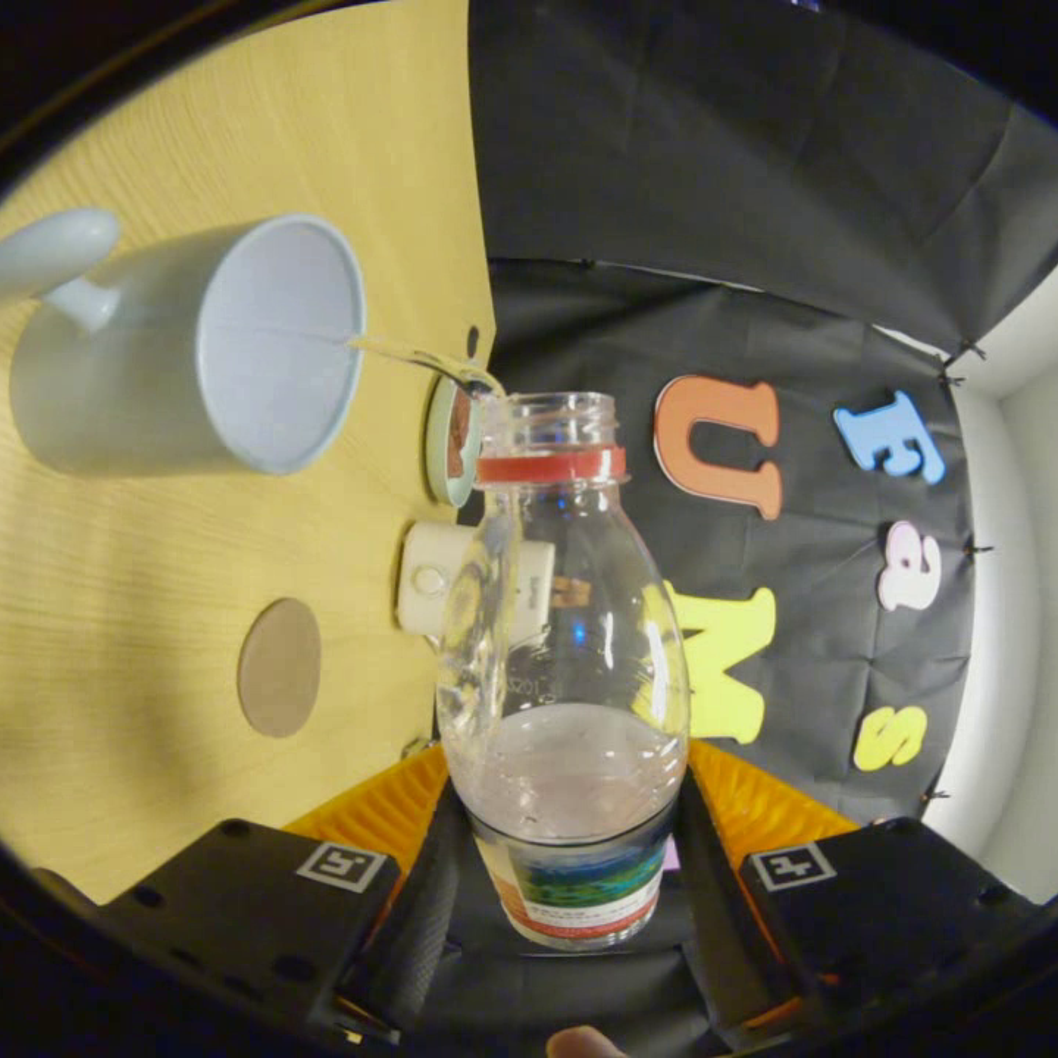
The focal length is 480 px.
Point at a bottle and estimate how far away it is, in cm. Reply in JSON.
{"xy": [565, 659], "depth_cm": 9.4}
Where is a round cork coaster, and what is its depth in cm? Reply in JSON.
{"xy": [278, 670], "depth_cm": 29.1}
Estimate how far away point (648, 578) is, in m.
0.10
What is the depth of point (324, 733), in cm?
36.1
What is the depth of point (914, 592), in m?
0.99
